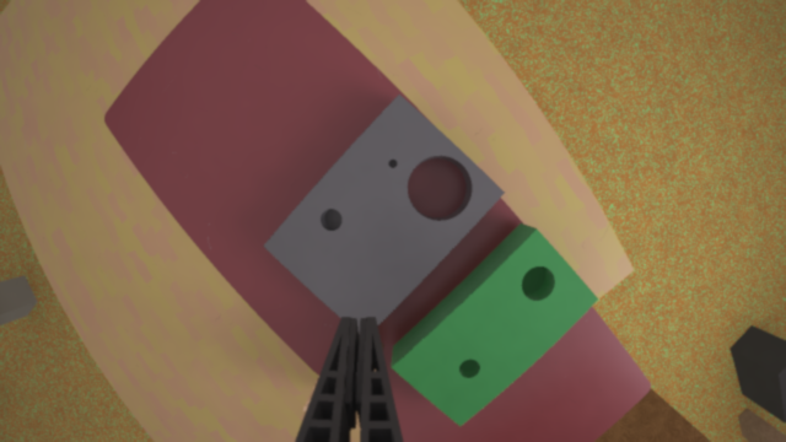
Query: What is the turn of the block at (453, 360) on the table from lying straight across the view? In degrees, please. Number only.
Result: 45
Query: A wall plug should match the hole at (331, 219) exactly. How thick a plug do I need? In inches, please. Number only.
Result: 0.7
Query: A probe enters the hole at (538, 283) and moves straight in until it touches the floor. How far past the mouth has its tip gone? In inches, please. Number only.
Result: 1.0
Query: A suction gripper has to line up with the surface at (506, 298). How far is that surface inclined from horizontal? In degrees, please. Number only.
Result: 0
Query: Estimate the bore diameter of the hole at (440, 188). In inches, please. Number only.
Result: 2.1
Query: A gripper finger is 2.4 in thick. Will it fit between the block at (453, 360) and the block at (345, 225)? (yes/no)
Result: no
